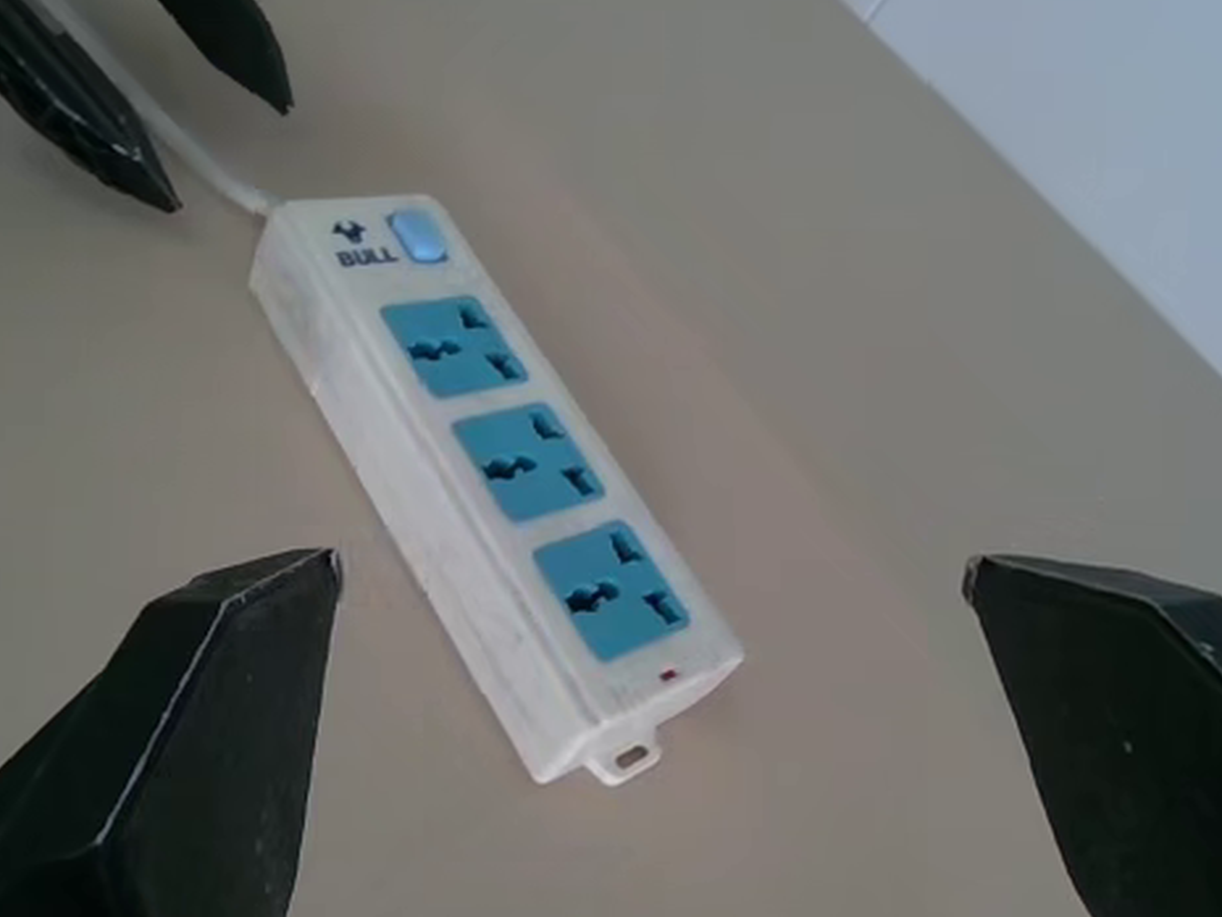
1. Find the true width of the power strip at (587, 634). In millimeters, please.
67 mm
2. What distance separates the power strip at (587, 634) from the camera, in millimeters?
275 mm
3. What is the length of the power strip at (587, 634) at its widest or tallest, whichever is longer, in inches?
7.6 in
